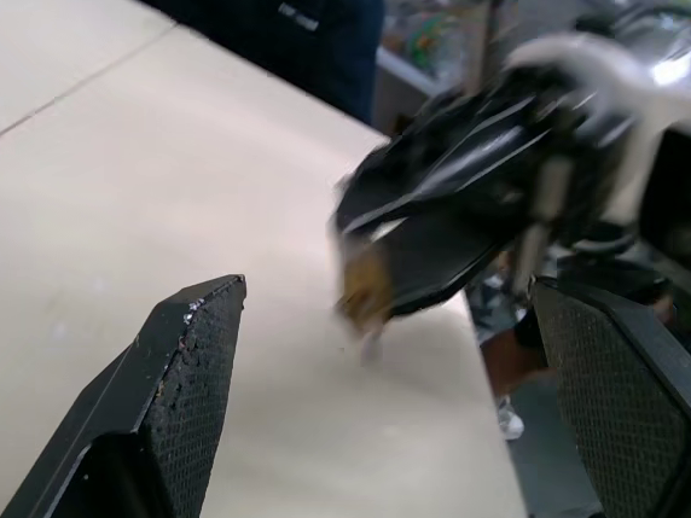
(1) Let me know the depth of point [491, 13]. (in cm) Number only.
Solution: 12.5
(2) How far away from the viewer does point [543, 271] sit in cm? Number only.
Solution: 15.5
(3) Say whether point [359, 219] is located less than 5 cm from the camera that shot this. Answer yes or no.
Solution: No.
